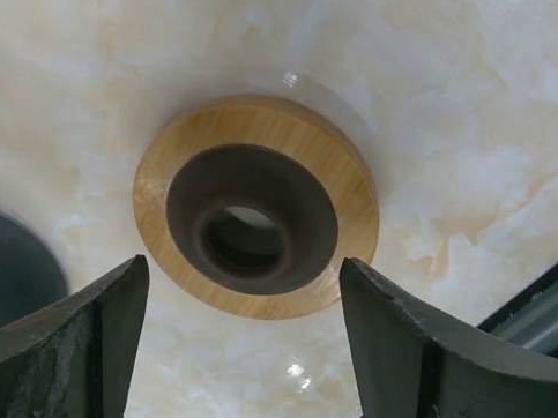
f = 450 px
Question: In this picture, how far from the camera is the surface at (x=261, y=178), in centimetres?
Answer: ~16.1 cm

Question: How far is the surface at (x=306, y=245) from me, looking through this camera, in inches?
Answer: ~6.8 in

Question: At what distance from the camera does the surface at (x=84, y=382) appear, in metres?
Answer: ~0.089 m

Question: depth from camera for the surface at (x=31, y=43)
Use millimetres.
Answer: ~171 mm

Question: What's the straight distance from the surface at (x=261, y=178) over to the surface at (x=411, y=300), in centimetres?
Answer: ~7.4 cm

